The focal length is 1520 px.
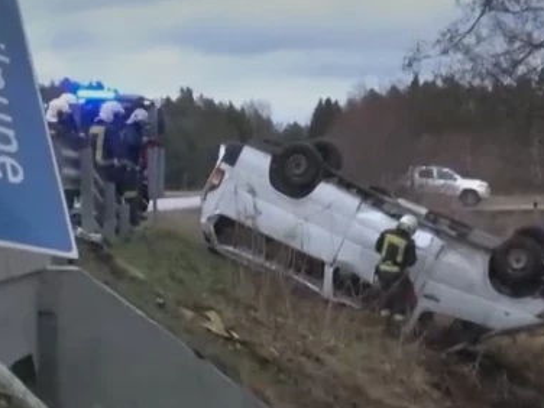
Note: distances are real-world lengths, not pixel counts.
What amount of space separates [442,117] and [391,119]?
11.2m

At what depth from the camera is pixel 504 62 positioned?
59.2 feet

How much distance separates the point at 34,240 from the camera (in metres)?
4.87

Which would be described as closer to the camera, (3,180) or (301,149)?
(3,180)

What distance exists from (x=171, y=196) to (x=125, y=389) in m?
42.7

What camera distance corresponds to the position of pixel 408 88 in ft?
86.8

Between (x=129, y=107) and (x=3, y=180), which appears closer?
(x=3, y=180)

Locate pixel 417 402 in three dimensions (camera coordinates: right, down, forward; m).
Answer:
(1.30, 1.78, 13.62)

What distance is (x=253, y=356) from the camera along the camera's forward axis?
11930 mm

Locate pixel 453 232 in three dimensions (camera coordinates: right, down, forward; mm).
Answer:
(1970, 309, 16629)

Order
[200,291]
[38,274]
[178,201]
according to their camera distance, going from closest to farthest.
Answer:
[38,274]
[200,291]
[178,201]

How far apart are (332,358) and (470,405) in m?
1.84

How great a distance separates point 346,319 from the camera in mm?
15238

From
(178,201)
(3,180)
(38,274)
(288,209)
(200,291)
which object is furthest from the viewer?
(178,201)

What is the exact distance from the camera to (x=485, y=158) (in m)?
32.8

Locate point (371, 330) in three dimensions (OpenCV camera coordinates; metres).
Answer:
(1.00, 1.28, 15.38)

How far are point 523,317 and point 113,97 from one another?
495 cm

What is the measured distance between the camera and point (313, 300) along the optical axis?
53.8ft

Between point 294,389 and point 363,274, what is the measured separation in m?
4.96

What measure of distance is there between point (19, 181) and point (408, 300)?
1156cm

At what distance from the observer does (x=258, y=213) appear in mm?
17099

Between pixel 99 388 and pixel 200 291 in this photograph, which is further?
pixel 200 291

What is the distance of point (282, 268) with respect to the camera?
1629 centimetres
